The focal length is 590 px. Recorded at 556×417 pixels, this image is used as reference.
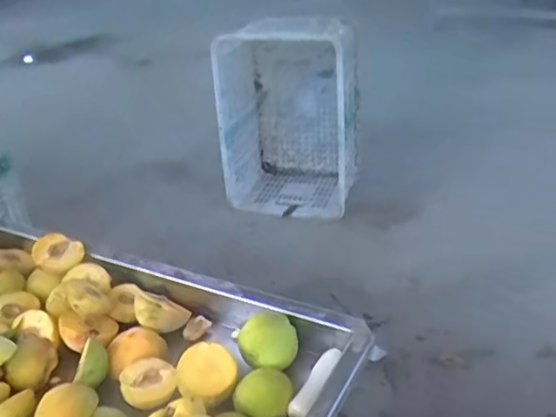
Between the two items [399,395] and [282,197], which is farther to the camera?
[282,197]

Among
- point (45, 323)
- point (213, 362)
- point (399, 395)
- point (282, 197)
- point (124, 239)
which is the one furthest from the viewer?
point (124, 239)

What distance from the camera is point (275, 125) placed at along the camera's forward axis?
1789 millimetres

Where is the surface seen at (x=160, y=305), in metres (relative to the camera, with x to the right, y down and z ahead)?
(-0.133, 0.110, 0.674)

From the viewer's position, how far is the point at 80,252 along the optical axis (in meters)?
0.754

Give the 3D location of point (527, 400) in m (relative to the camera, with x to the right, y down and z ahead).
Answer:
(0.448, 0.345, 1.059)

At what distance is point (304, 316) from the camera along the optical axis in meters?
0.637

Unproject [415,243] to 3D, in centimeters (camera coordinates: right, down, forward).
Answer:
(34.6, 8.7, 148.7)

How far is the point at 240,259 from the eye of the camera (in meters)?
1.882

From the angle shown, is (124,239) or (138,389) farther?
(124,239)

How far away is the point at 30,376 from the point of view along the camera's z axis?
633mm

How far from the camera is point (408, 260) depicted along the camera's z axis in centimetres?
151.2

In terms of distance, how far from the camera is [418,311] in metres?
1.364

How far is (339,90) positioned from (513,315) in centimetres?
66.0

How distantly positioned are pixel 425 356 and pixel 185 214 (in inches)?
37.42

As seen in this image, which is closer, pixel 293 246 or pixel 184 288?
pixel 184 288

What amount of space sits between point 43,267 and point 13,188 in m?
0.872

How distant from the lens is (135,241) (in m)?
2.046

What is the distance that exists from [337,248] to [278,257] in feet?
0.774

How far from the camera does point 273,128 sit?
1791mm

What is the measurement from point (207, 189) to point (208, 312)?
3.477 ft

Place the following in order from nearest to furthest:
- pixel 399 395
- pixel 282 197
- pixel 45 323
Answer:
pixel 45 323 → pixel 399 395 → pixel 282 197

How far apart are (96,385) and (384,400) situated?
585 mm
